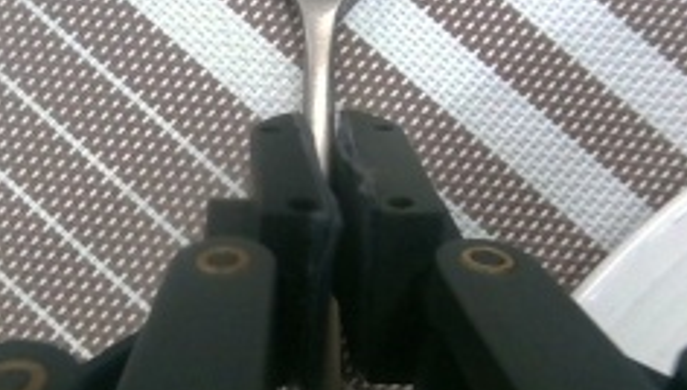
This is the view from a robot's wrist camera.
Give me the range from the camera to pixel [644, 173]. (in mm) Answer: 121
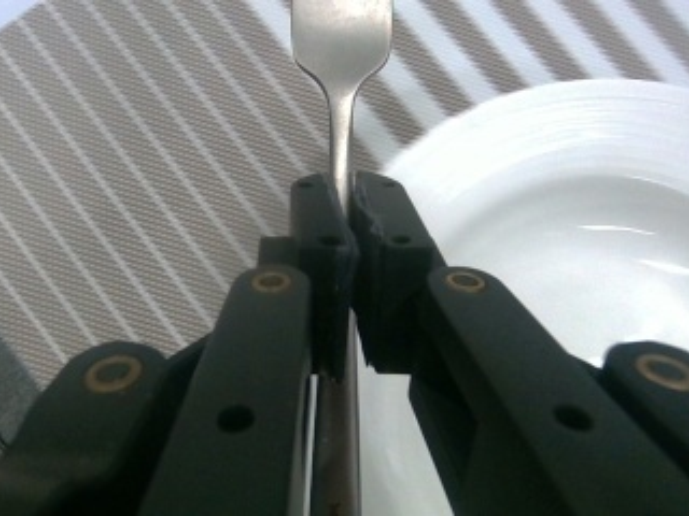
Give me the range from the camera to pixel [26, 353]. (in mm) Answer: 163
